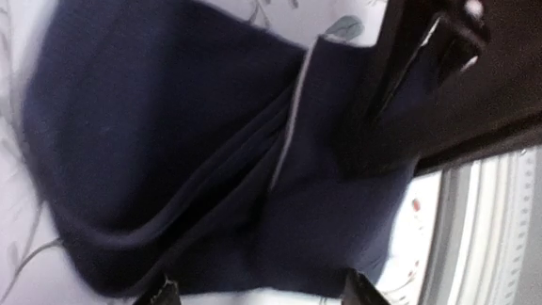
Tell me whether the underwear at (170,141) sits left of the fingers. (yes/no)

yes

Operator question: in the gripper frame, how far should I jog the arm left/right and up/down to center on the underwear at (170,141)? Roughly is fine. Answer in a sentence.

Aligning the claw with the underwear at (170,141) in the end effector's frame takes 3 cm left and 4 cm up.

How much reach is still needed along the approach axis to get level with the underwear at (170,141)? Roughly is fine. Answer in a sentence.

The along-axis distance from the fingertips to the underwear at (170,141) works out to 3 cm.

